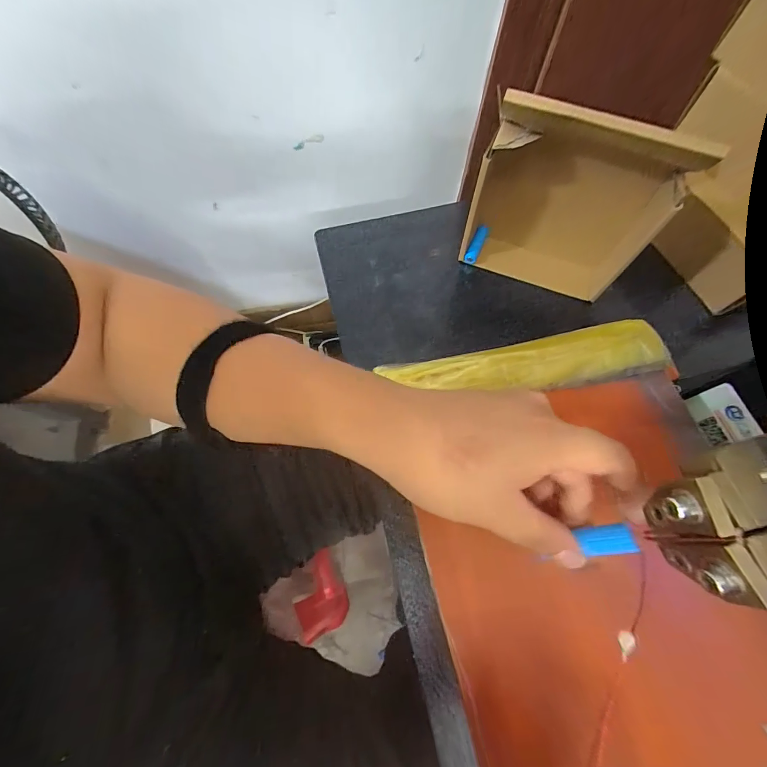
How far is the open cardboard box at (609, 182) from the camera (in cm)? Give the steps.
Edge pixels: (498, 97), (724, 159)
Physical size ~ 23.1 cm
Size in the image = sqrt((724 - 498)**2 + (159 - 97)**2) = 234 px
Focal length ~ 360 px
Depth = focal length * physical size / size in the image = 360 * 23.1 / 234 = 35.5 cm
